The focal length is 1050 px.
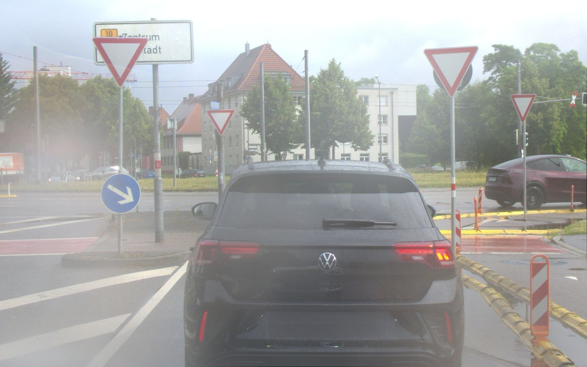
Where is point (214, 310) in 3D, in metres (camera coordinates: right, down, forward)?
(-0.45, 0.76, 6.11)

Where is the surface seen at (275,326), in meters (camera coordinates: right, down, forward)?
(-0.10, 0.85, 6.10)

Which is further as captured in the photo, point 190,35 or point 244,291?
point 190,35

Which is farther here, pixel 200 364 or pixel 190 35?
pixel 190 35

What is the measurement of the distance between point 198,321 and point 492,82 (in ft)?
33.4

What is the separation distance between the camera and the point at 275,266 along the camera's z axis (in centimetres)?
611

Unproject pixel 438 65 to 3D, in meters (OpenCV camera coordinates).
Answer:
(2.21, -1.71, 15.71)

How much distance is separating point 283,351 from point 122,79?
10.1m

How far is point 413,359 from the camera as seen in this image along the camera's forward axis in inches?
237

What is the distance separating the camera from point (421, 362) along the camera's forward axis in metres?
6.04

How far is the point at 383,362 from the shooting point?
19.6ft

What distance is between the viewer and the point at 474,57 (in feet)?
50.8

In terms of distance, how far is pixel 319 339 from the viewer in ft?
19.2

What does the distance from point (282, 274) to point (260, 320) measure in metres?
0.30

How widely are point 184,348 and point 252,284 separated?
0.54 meters

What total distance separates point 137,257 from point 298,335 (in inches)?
40.7

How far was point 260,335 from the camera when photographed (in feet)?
20.0

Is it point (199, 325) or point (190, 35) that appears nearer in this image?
point (199, 325)

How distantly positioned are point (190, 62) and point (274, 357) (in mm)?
14161

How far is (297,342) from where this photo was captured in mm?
6085

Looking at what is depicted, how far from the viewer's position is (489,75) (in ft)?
50.8
